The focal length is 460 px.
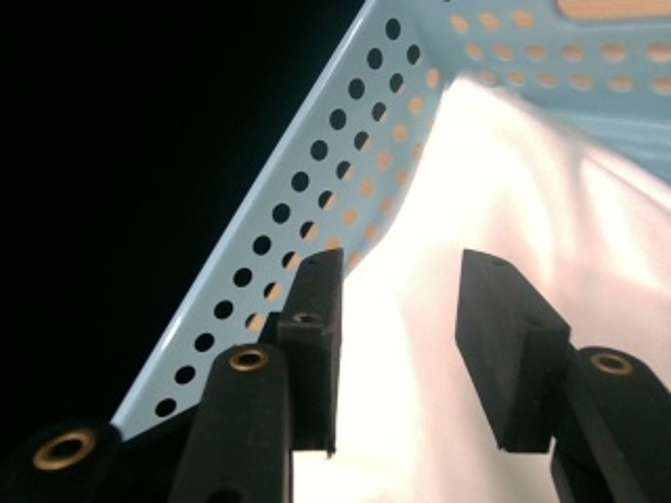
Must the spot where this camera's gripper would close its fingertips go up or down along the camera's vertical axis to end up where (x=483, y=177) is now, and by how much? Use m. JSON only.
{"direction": "up", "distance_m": 0.037}

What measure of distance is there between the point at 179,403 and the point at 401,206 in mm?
128

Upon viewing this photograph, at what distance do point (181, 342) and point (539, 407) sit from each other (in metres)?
0.148

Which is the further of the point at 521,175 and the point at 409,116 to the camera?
the point at 409,116

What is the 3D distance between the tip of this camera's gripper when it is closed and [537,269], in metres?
0.082

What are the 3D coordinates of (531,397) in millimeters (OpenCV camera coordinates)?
(31, 23, 71)

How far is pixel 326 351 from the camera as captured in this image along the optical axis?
0.245 feet

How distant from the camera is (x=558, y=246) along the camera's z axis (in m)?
0.164

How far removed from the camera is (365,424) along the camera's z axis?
0.184 metres

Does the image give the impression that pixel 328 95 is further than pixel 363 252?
No

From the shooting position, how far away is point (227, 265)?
0.609ft

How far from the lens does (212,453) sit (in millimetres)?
54

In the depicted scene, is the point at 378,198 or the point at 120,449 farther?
the point at 378,198

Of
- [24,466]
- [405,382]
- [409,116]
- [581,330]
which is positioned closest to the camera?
[24,466]

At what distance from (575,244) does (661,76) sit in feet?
0.207

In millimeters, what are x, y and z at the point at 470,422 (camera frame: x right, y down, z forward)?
(49, 62, 163)

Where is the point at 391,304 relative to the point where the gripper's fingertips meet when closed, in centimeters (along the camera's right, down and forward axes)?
(1.0, 1.6, 8.2)

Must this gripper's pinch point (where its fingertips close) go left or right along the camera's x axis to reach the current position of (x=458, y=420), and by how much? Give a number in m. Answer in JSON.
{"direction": "right", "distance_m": 0.031}

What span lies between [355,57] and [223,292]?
111 millimetres

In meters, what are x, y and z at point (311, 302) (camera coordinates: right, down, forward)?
(-0.004, 0.009, 0.082)

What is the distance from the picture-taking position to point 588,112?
183 mm

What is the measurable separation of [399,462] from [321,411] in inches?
4.49

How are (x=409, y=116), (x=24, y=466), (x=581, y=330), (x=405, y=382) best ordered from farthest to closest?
1. (x=409, y=116)
2. (x=405, y=382)
3. (x=581, y=330)
4. (x=24, y=466)

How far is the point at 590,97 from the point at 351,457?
0.568 feet

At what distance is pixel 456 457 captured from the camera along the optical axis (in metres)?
0.163

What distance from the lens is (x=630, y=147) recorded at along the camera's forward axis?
0.177 metres

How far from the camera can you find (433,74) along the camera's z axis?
0.694 ft
